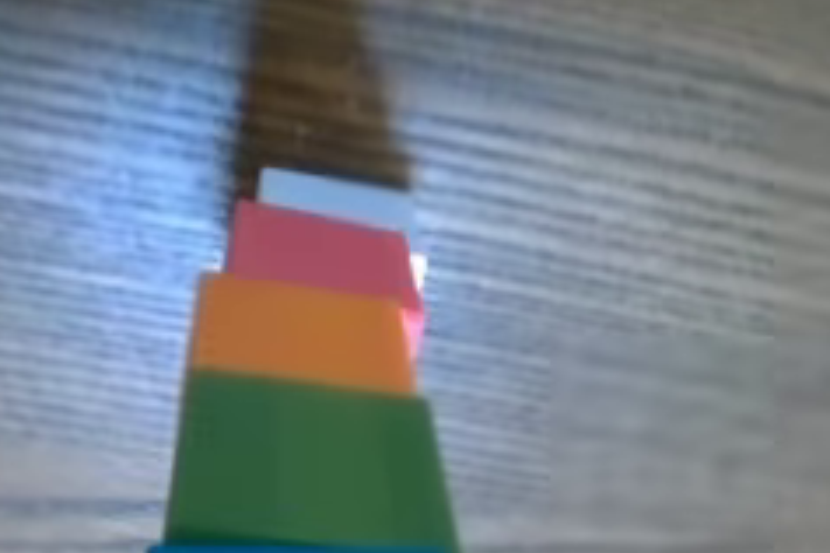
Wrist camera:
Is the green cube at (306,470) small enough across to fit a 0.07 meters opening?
Yes
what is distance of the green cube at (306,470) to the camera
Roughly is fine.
0.12 meters
